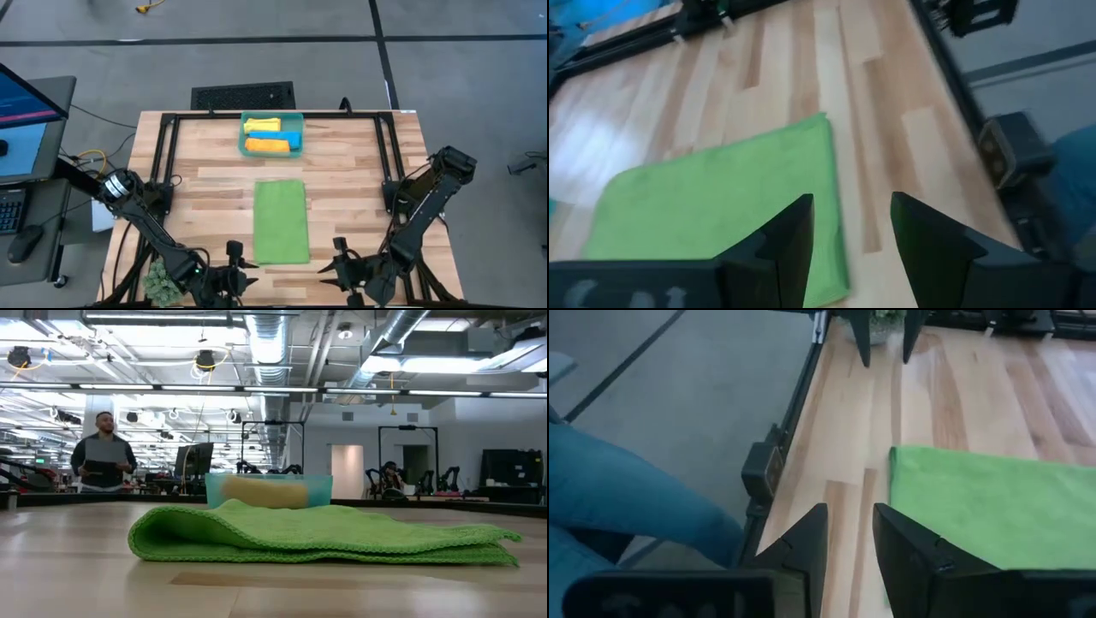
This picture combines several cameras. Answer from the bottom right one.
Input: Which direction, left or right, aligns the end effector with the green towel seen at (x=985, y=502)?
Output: Right, I think.
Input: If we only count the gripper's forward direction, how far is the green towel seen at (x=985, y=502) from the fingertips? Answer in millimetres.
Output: About 186 mm along the axis.
